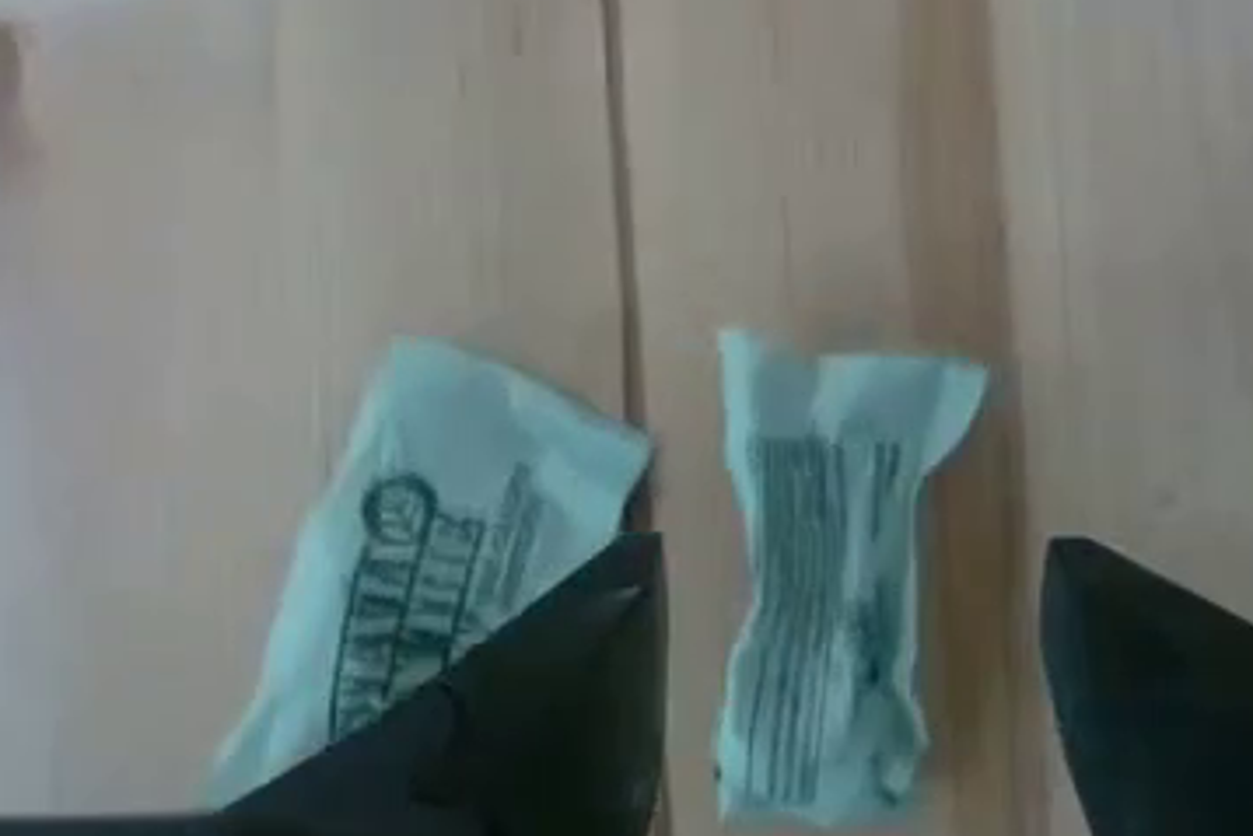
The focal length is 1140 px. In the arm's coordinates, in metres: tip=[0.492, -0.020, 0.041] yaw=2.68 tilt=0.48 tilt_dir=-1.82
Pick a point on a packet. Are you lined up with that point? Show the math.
Packet: at (484, 480)
Spot straight below the gripper: (863, 580)
Offset right in the picture ≈ -0.044 m
Offset up in the picture ≈ 0.012 m
Picture right, in the arm's axes = (cos(yaw), sin(yaw)) = (cos(2.68), sin(2.68)) = (-0.895, 0.445)
Picture up, in the arm's axes = (-sin(yaw), cos(yaw)) = (-0.445, -0.895)
Move = offset right × picture right + offset up × picture up = -0.044 × (-0.895, 0.445) + 0.012 × (-0.445, -0.895) = (0.034, -0.030) m
Target = tip + move = (0.492, -0.020) + (0.034, -0.030) = (0.526, -0.050) m
Length of the move = √(0.034² + (-0.030)²) = 0.045 m
Lined up (within 0.02 m)? 0.045 ≥ 0.02, so no
